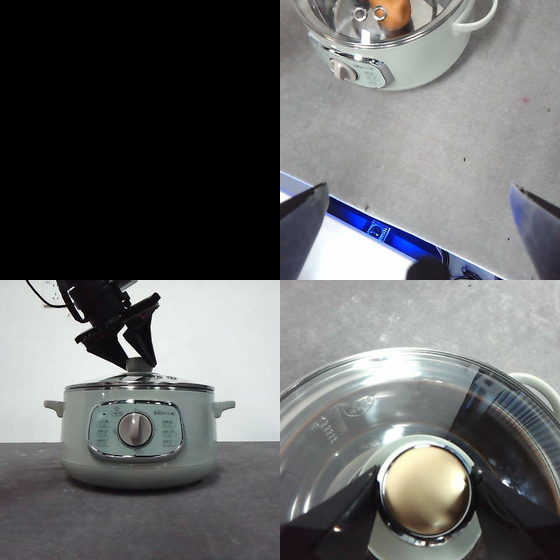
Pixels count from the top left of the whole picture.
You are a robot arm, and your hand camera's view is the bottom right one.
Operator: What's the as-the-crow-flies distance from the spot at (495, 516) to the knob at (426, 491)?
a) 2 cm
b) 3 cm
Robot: b
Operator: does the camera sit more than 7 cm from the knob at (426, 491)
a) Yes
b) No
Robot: a
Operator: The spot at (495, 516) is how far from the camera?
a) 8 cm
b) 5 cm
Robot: a
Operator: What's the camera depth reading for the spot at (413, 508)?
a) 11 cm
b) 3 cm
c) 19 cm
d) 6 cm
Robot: a
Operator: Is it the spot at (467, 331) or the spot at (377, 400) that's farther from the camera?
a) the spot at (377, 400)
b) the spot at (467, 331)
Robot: b
